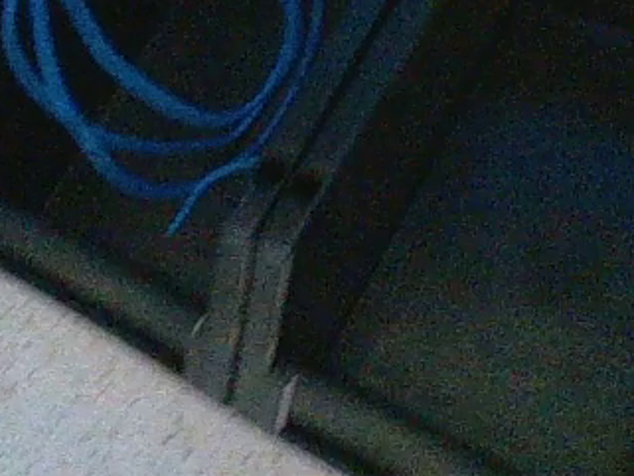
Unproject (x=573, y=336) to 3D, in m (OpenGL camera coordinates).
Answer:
(0.076, -0.029, -0.233)

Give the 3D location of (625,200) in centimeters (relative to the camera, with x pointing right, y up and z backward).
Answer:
(9.5, 1.2, -24.3)

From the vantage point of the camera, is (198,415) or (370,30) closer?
(370,30)

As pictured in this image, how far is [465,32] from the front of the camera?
0.224m

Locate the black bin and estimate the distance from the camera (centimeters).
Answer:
(249, 259), 18.0 centimeters

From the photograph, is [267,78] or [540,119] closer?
[540,119]

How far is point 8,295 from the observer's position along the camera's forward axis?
277mm

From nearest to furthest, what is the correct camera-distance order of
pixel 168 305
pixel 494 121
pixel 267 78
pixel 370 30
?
1. pixel 370 30
2. pixel 168 305
3. pixel 494 121
4. pixel 267 78

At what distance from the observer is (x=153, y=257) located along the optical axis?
26.5cm

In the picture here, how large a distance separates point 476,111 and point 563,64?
3.3 cm

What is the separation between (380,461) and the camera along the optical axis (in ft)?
0.646

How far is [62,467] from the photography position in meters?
0.253

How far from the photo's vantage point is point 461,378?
0.235m

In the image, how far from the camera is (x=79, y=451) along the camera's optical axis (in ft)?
0.833

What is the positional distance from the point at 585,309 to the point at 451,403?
49 millimetres

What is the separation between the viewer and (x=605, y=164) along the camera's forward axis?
0.812ft

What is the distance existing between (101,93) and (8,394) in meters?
0.112
